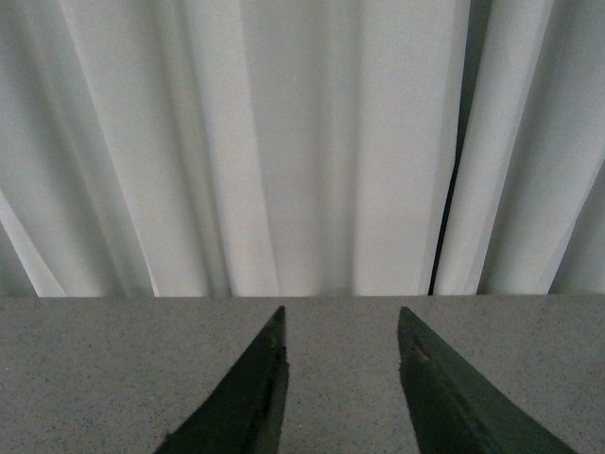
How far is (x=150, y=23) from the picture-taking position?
0.398m

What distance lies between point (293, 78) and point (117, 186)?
266 mm

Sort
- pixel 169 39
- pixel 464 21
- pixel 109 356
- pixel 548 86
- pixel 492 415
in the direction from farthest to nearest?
pixel 109 356, pixel 548 86, pixel 169 39, pixel 464 21, pixel 492 415

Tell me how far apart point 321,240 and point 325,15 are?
0.960 ft

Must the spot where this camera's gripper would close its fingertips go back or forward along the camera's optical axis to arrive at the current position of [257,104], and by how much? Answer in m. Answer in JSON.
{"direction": "forward", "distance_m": 0.327}

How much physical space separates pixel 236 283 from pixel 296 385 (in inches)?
8.02

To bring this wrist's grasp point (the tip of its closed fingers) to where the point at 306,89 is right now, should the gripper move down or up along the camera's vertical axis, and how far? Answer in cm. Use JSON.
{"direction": "up", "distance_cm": 18.8}

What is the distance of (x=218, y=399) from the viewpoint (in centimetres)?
6.6

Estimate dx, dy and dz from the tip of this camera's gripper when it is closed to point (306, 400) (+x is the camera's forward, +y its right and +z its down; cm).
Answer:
(33.6, -0.3, 17.4)

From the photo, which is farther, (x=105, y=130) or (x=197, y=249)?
(x=197, y=249)

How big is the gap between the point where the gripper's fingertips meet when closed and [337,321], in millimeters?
461

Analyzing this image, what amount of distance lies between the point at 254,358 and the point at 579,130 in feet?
1.719

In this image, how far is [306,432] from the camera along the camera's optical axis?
403 mm

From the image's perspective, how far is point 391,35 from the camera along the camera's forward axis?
0.392 m

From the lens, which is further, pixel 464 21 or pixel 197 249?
pixel 197 249

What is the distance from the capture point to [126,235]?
595 mm

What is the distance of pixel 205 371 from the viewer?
477 millimetres

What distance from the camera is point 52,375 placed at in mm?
478

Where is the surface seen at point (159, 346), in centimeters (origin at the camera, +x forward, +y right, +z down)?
(51.5, -19.7, 15.8)

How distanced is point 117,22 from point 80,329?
0.416 meters

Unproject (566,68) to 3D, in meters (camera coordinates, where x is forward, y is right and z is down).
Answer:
(0.433, 0.307, -0.190)

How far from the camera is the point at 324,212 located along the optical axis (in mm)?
538

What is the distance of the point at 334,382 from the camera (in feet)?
1.500

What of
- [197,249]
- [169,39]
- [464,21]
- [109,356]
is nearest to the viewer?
[464,21]

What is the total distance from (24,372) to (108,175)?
0.281m

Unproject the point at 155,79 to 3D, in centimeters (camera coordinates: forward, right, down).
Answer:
(42.6, -16.8, -17.4)

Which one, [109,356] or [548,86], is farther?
[109,356]
